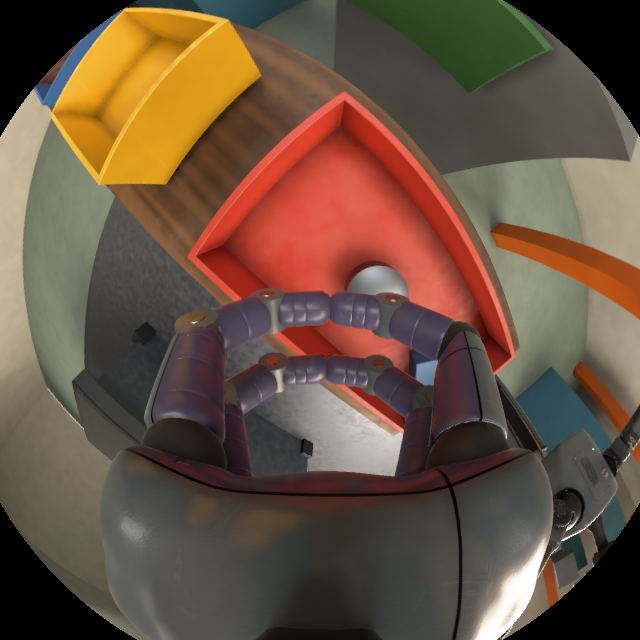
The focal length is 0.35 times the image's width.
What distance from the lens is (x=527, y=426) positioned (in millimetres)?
550

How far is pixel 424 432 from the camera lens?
84 millimetres

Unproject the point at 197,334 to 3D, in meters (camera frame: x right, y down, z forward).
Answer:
(-0.046, 0.005, 0.075)

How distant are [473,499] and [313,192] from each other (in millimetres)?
337

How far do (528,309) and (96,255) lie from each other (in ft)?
11.677

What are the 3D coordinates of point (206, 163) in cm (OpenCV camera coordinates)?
(-19.6, -27.1, 28.2)

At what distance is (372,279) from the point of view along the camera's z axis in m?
0.296

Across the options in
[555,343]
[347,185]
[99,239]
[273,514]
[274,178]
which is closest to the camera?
[273,514]

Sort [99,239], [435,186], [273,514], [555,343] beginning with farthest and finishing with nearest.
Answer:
[555,343] > [99,239] > [435,186] > [273,514]

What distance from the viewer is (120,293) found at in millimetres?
1240

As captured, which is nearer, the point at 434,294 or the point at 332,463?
the point at 434,294

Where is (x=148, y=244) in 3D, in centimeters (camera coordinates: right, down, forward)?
(-111.0, -48.9, 107.9)

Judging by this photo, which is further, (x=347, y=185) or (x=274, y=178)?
(x=347, y=185)

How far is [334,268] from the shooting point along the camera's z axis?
334mm

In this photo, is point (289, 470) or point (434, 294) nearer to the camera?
point (434, 294)

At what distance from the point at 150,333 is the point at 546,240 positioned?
8.252ft

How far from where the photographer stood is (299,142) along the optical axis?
19.9 cm

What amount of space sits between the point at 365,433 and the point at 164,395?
209.1 centimetres

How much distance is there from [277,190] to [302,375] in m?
0.272

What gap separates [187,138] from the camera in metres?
0.227

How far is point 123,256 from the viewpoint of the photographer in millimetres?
1107

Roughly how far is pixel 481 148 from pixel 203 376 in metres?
0.949

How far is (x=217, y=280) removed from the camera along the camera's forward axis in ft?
0.849
